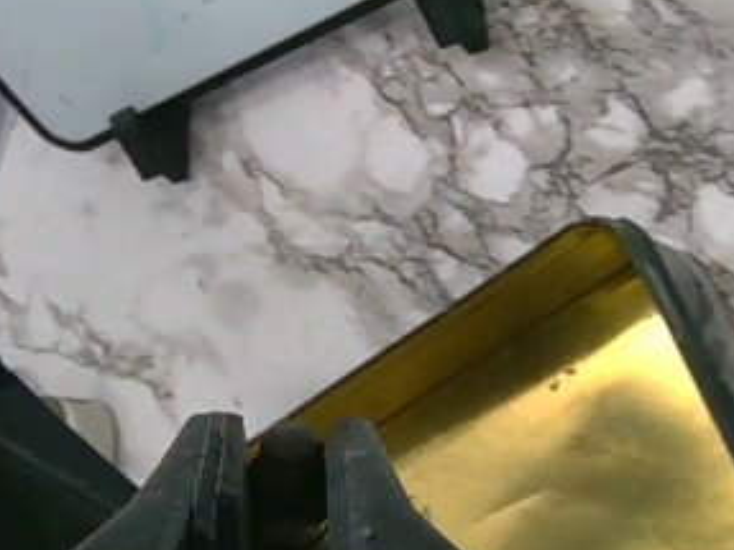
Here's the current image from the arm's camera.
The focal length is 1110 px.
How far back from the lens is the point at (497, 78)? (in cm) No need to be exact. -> 39 cm
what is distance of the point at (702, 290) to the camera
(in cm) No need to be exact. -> 32 cm
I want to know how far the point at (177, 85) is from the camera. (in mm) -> 449 mm
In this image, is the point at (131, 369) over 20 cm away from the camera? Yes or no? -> yes
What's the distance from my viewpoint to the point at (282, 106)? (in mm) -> 452 mm
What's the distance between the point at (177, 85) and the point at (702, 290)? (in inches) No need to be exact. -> 9 in
